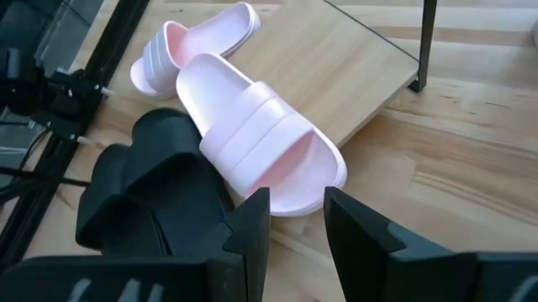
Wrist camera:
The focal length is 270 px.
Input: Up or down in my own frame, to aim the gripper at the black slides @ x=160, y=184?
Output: down
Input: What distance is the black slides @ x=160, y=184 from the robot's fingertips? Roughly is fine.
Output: 10 in
